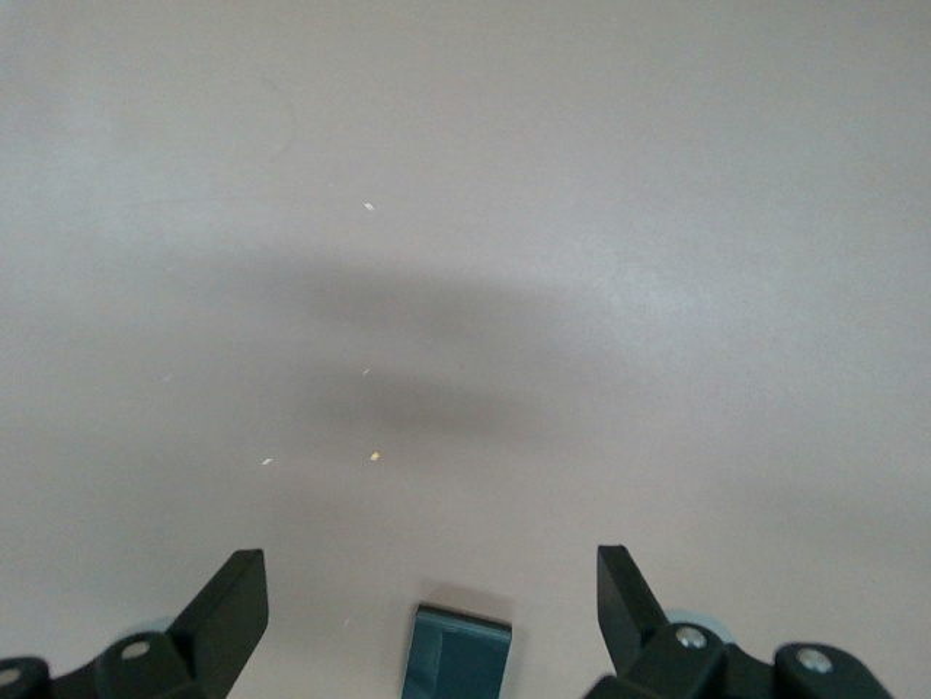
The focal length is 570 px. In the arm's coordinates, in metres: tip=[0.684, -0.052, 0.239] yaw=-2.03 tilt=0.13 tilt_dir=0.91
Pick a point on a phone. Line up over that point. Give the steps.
Phone: pixel (461, 653)
Going straight down, the gripper lands at: (493, 406)
Offset right in the image ≈ -0.024 m
Offset up in the image ≈ -0.181 m
Image right, in the arm's axes = (cos(yaw), sin(yaw)) = (cos(-2.03), sin(-2.03)) = (-0.443, -0.896)
Image up, in the arm's axes = (-sin(yaw), cos(yaw)) = (0.896, -0.443)
Move = offset right * image right + offset up * image up = -0.024 * (-0.443, -0.896) + (-0.181) * (0.896, -0.443) = (-0.152, 0.102) m
Target = tip + move = (0.684, -0.052) + (-0.152, 0.102) = (0.532, 0.050) m
Distance to move = sqrt((-0.152)^2 + 0.102^2) = 0.183 m
Lined up before the move (within 0.02 m)? 0.183 >= 0.02, so no
